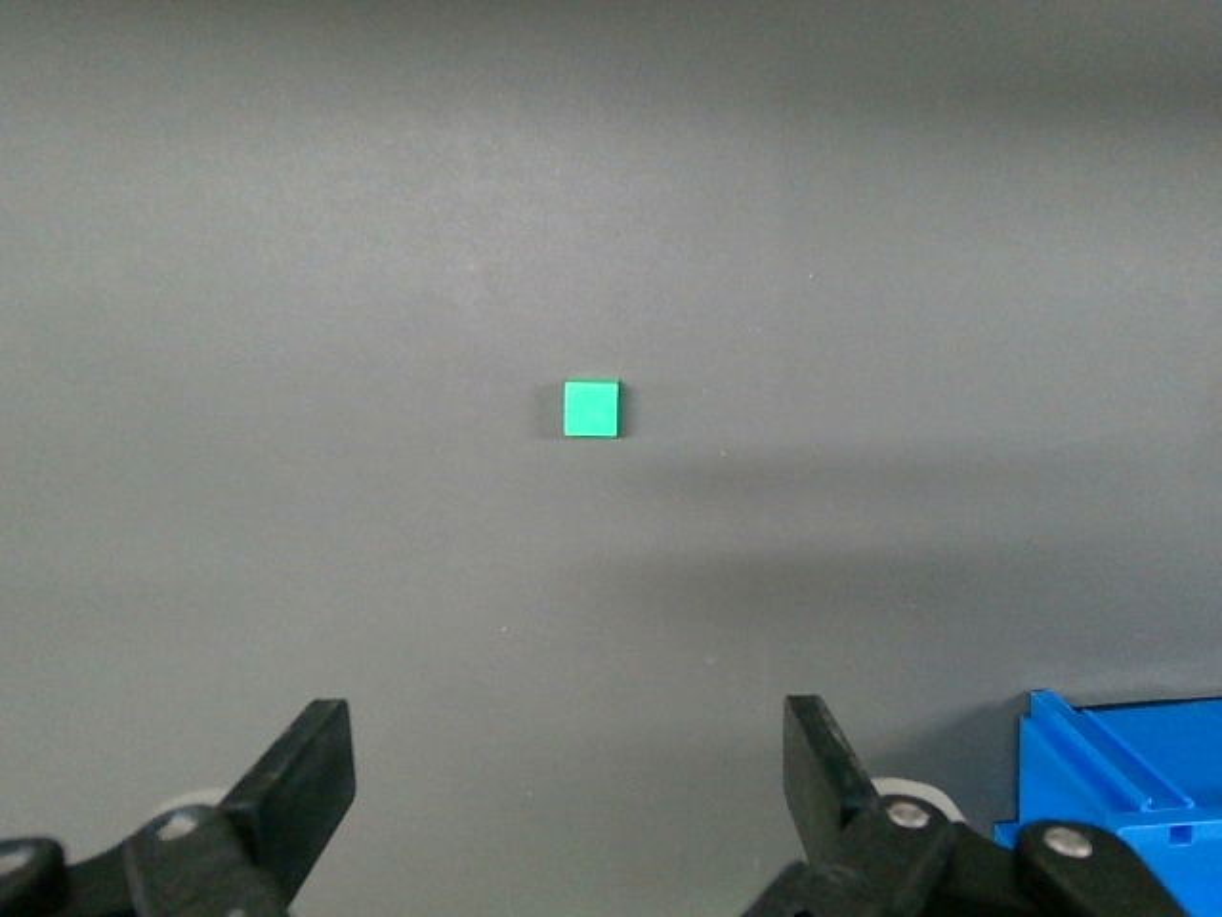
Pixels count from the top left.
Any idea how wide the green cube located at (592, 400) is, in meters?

Somewhere near 0.036 m.

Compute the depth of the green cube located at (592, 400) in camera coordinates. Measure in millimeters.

500 mm or so.

